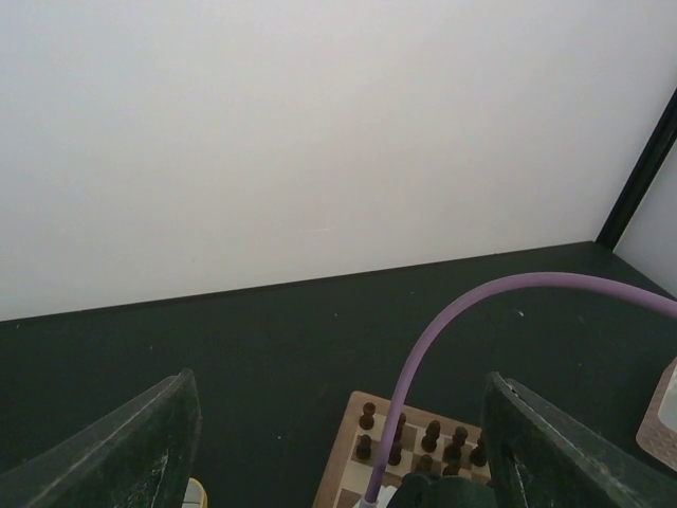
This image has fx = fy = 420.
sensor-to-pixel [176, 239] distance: 0.61 m
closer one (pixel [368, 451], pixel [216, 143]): pixel [368, 451]
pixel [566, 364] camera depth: 0.58 m
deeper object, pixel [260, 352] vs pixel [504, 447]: pixel [260, 352]
